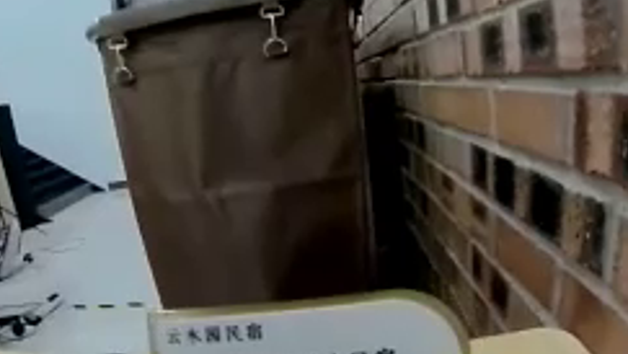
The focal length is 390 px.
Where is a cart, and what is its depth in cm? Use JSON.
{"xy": [233, 140], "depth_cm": 52.7}
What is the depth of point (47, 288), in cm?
213.5
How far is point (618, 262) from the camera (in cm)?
17.5
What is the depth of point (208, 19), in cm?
49.5
